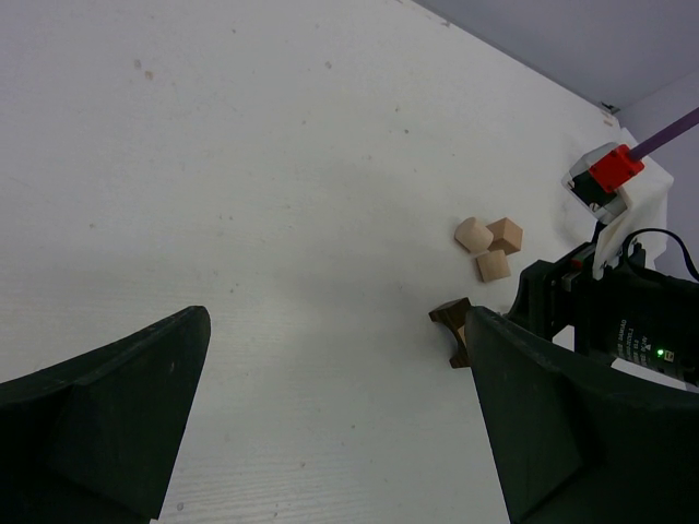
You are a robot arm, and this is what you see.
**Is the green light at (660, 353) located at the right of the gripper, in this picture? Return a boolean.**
True

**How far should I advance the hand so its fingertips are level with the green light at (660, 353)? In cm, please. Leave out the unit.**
5.1

